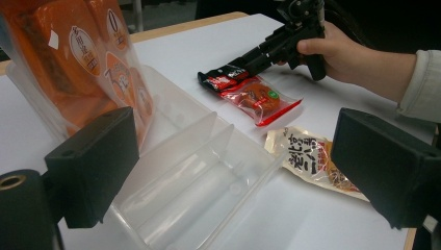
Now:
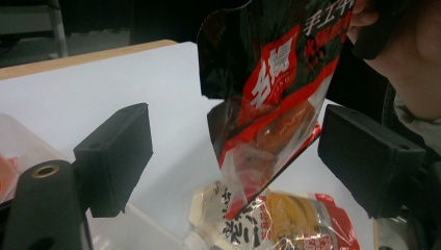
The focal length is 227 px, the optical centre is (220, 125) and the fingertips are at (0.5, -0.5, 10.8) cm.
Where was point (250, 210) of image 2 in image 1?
[310, 151]
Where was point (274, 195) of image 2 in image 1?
[329, 143]
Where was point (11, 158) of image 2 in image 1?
[154, 95]
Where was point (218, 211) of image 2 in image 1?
[285, 148]
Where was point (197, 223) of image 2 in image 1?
[270, 151]
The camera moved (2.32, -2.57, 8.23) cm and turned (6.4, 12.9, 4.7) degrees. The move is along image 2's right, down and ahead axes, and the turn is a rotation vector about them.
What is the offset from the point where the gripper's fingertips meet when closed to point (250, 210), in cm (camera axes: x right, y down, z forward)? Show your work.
In image 1: (310, 151)
Lens distortion: small
With the camera's turn undone = (310, 151) rotated by (-6.4, -12.9, -4.7) degrees = (259, 170)
Disparity in y = 170 - 210 = -40 px
Pixels from centre = 170 - 125 = 45 px
Depth = (focal length * move down - pixels from centre * move ahead) / disparity = (227 * (-2.57) - 45 * 8.23) / (-40) = (-583.39 - 370.35) / (-40) = -953.74 / (-40) = 23.8 cm
Right of the camera: about 3.1 cm
Down from the camera: about 9.1 cm
Offset = (right, down, depth) - fingertips = (3.1, 9.1, 23.8) - (0.5, -0.5, 10.8) = (2.6, 9.6, 13.0) cm
Between the fingers? no
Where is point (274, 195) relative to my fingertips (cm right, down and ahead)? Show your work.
In image 1: (329, 143)
Lens distortion: small
With the camera's turn undone = (329, 143) rotated by (-6.4, -12.9, -4.7) degrees = (274, 160)
Disparity in y = 160 - 195 = -35 px
Pixels from centre = 160 - 125 = 35 px
Depth = (focal length * move down - pixels from centre * move ahead) / disparity = (227 * (-2.57) - 35 * 8.23) / (-35) = (-583.39 - 288.05) / (-35) = -871.44 / (-35) = 24.9 cm
Right of the camera = (x - centre x) * depth / focal length = (274 - 220) * 24.9 / 227 = 5.9 cm
Down from the camera = (y - centre y) * depth / focal length = (195 - 125) * 24.9 / 227 = 7.7 cm
Offset = (right, down, depth) - fingertips = (5.9, 7.7, 24.9) - (0.5, -0.5, 10.8) = (5.4, 8.2, 14.1) cm
Between the fingers? no
